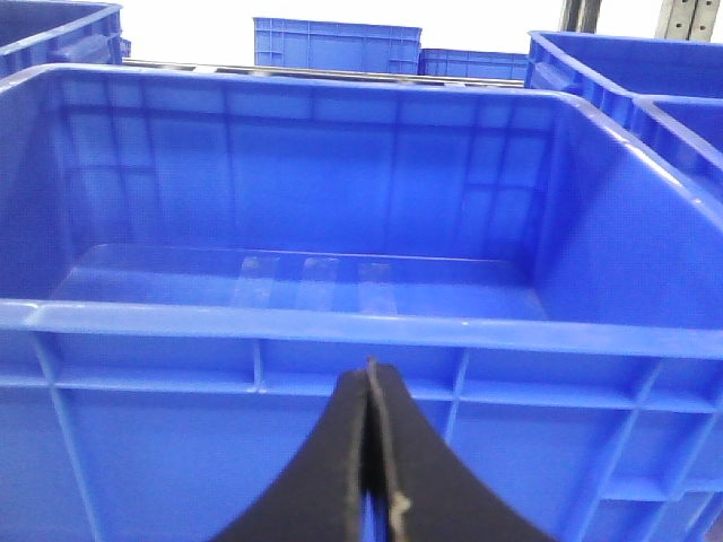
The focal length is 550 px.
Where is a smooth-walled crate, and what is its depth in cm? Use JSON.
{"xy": [287, 42], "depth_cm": 116.5}
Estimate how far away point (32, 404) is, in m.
0.183
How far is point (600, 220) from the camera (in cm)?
36.5
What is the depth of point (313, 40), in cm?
116.1
